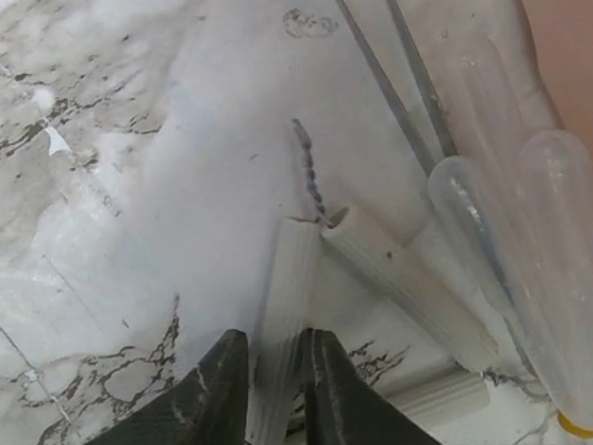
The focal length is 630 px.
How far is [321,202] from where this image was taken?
0.150m

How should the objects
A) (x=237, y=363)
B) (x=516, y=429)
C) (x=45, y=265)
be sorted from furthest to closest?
1. (x=516, y=429)
2. (x=45, y=265)
3. (x=237, y=363)

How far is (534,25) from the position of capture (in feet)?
0.458

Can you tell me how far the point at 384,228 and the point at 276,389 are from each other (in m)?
0.047

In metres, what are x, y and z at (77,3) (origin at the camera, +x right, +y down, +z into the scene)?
(-0.046, -0.046, 0.137)

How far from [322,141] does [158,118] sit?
0.037 metres

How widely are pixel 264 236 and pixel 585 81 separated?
0.076m

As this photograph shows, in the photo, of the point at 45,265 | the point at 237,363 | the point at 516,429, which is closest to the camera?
the point at 237,363

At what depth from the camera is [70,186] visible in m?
0.141

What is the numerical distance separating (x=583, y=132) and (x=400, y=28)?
0.047 m

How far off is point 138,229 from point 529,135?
0.090m

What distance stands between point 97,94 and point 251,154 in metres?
0.036

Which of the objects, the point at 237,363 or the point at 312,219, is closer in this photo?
the point at 237,363

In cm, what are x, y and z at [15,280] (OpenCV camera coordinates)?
(-6.3, 1.3, 14.2)

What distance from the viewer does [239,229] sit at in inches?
5.82

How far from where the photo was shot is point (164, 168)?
0.144 meters

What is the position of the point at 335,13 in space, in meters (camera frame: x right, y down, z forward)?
(0.009, -0.047, 0.145)

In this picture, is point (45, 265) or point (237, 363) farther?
point (45, 265)

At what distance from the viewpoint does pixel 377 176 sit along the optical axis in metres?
0.151

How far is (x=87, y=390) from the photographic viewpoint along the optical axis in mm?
147

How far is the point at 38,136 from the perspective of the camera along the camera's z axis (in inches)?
5.47

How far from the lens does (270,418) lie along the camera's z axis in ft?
0.501
